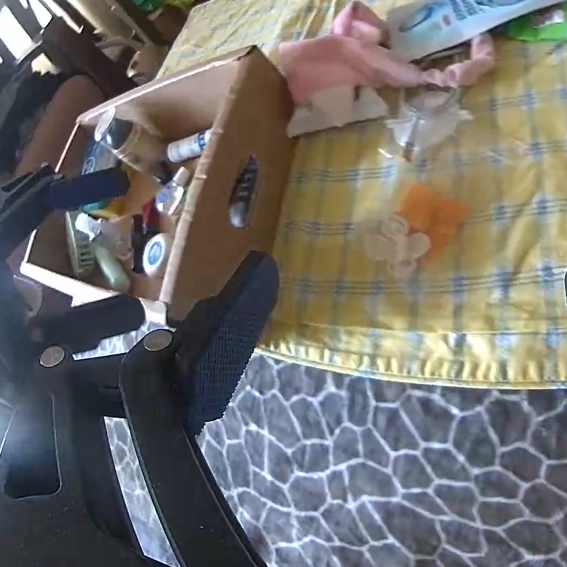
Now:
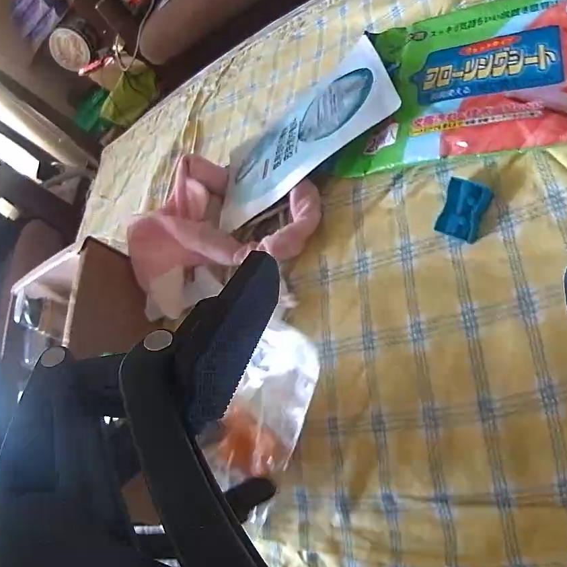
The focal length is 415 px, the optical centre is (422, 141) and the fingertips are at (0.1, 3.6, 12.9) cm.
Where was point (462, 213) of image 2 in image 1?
out of view
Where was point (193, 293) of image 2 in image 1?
[357, 110]
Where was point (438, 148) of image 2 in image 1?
out of view
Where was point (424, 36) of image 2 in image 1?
out of view
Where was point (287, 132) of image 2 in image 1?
[459, 1]
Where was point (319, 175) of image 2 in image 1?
[496, 33]
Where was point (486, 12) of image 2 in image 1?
out of view
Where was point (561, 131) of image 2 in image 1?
out of view
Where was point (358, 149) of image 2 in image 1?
[526, 22]
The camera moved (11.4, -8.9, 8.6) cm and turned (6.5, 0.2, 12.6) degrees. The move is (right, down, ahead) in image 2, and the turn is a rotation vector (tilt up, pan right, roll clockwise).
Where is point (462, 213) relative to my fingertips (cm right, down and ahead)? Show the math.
Match in image 1: out of view, so can't triangulate
Depth by eye ≈ 21.8 cm
Right of the camera = (x - centre x) * depth / focal length = (462 - 422) * 21.8 / 415 = 2.1 cm
Down from the camera = (y - centre y) * depth / focal length = (213 - 141) * 21.8 / 415 = 3.8 cm
From the fingertips = (right, down, depth) - fingertips = (2.1, 3.8, 21.8) - (0.1, 3.6, 12.9) = (2.0, 0.2, 8.9) cm
Would closing now pinch that exact spot? no
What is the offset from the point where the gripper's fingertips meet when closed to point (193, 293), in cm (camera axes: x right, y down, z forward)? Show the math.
Match in image 1: (357, 110)
Lens distortion: too large to triangulate
Depth by eye ≈ 25.9 cm
Right of the camera ≈ -17.0 cm
Down from the camera ≈ 11.3 cm
From the fingertips = (right, down, depth) - fingertips = (-17.0, 11.3, 25.9) - (0.1, 3.6, 12.9) = (-17.1, 7.7, 13.0) cm
Would closing now pinch that exact spot? no
